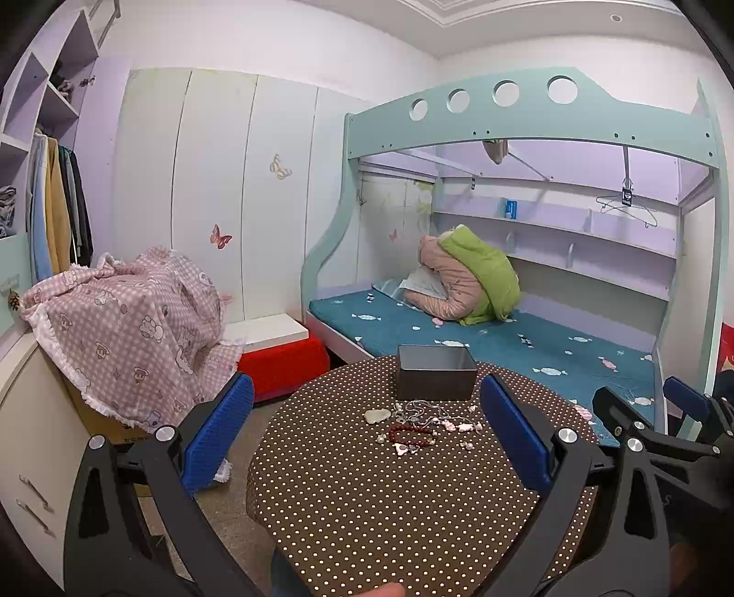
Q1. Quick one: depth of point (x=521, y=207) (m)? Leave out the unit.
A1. 1.67

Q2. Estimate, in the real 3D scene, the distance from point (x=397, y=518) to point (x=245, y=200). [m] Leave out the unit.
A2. 1.53

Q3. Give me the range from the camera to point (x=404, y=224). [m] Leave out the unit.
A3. 2.12

